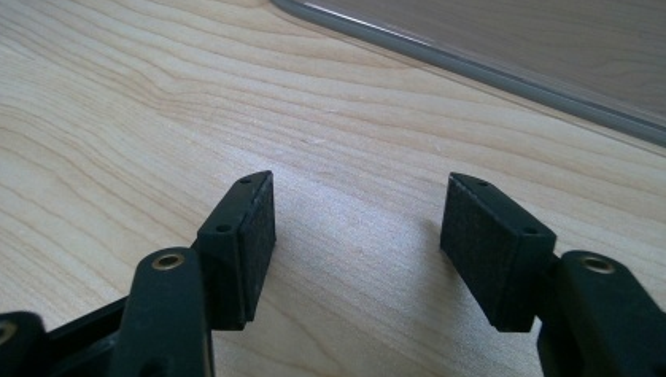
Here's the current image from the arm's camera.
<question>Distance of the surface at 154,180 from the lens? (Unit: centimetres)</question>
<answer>11.7cm</answer>
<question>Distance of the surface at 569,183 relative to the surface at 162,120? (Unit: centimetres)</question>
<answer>14.8cm</answer>
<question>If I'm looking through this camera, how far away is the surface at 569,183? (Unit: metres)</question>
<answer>0.118m</answer>
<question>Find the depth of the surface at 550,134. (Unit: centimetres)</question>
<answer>12.8cm</answer>
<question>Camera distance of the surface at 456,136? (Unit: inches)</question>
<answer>5.0in</answer>
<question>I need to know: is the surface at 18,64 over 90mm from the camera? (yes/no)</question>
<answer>yes</answer>
